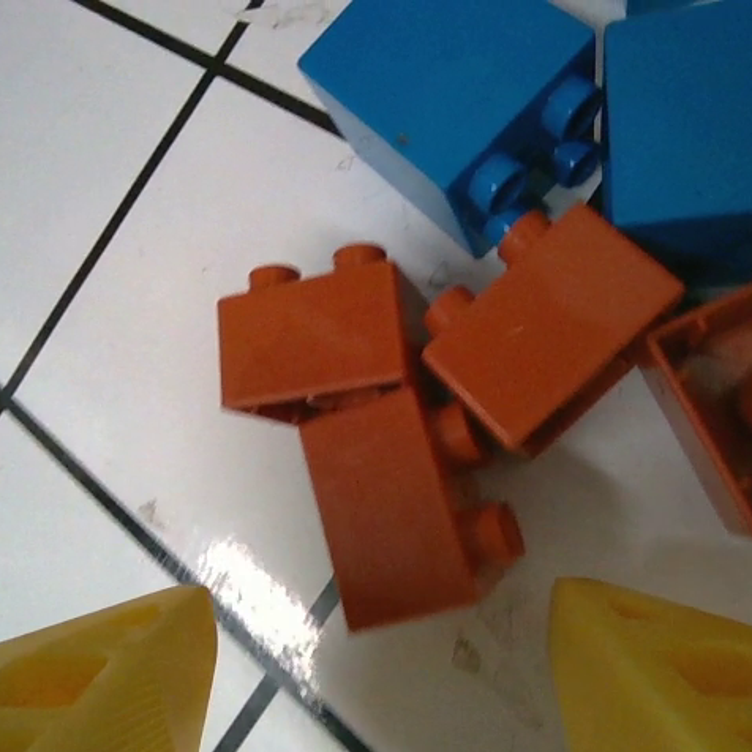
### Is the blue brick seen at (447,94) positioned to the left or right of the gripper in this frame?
Confirmed: right.

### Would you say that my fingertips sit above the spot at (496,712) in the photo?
Yes.

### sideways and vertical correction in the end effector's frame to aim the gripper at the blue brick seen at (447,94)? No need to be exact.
Go 1 centimeter to the right and 7 centimeters up.

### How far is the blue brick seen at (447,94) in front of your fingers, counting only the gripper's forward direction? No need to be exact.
About 4 centimeters, forward only.

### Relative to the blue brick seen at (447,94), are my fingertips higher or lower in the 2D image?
The fingertips are lower in the 2D image.

